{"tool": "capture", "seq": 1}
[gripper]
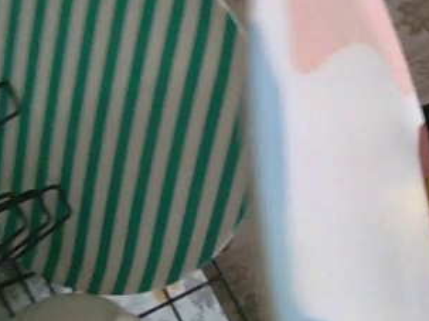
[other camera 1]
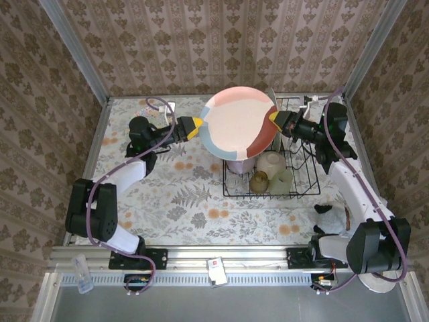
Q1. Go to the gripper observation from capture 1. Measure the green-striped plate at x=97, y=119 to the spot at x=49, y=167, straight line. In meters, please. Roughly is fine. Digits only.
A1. 0.05

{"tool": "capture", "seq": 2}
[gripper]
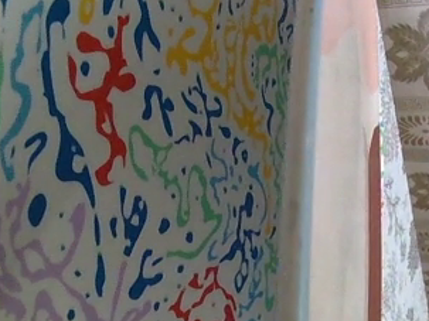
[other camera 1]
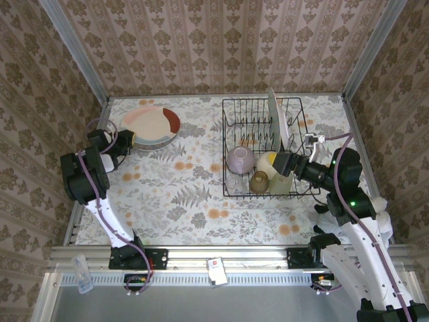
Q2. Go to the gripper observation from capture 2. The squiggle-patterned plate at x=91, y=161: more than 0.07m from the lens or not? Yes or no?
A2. yes

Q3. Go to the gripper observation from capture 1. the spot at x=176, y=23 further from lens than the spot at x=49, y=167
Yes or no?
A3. no

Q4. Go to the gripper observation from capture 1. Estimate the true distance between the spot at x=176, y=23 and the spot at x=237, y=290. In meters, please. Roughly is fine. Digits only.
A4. 0.55

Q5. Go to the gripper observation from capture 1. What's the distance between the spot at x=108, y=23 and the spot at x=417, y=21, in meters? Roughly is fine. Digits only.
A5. 0.50

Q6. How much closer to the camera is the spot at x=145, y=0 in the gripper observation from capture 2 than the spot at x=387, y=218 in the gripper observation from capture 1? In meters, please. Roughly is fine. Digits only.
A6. 0.05

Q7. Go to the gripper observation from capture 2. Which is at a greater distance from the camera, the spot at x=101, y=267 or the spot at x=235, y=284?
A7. spot at x=235, y=284

